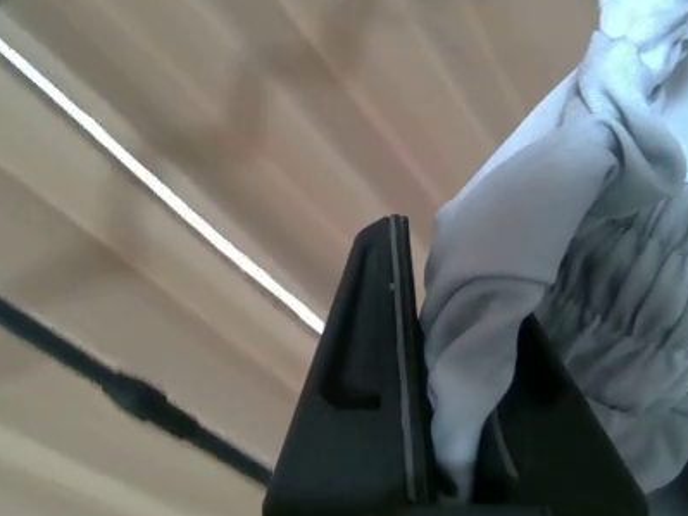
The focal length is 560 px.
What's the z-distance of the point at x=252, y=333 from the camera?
72.6 centimetres.
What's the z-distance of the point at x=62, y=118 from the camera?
54.1 centimetres.
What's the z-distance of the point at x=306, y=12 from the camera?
58.0 centimetres.
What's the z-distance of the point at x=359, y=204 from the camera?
71.1 centimetres.
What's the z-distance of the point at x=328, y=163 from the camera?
66.3 centimetres.
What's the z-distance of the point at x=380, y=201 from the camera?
71.8 centimetres.
